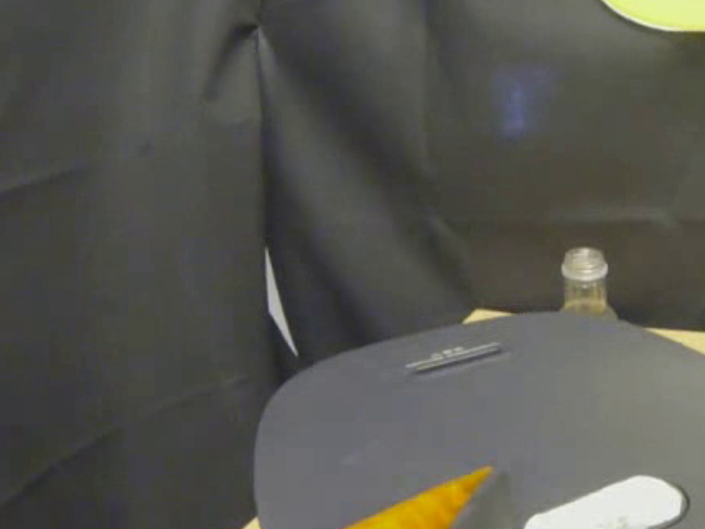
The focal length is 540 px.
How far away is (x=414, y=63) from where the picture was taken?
0.740m

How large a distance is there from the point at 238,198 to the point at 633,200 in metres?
0.638

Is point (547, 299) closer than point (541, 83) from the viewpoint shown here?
No

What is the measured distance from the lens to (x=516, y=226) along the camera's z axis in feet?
2.416

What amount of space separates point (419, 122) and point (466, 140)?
3.32 inches

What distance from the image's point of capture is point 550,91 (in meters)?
0.637

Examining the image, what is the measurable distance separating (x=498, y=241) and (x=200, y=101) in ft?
1.819

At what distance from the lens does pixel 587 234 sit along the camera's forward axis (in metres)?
0.680

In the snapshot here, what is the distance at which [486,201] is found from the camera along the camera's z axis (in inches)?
29.44

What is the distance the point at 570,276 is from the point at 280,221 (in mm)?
642

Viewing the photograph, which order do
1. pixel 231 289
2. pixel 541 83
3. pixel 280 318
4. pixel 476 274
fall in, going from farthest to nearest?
pixel 280 318 → pixel 231 289 → pixel 476 274 → pixel 541 83

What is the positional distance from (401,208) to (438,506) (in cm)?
72.7

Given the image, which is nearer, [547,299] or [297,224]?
[547,299]

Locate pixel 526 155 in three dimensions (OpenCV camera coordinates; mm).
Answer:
(237, -173, 689)

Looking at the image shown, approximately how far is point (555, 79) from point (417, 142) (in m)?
0.236

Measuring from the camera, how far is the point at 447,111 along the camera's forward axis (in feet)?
2.407

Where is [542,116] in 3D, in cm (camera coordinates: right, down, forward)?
(24.9, -23.1, 65.6)

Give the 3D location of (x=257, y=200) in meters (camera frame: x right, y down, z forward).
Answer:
(-0.173, -0.118, 0.919)

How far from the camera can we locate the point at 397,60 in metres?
0.753

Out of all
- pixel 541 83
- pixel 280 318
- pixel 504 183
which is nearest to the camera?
pixel 541 83

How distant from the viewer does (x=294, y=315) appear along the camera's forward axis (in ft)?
3.455

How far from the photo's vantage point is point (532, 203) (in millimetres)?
709

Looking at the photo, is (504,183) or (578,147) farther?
(504,183)
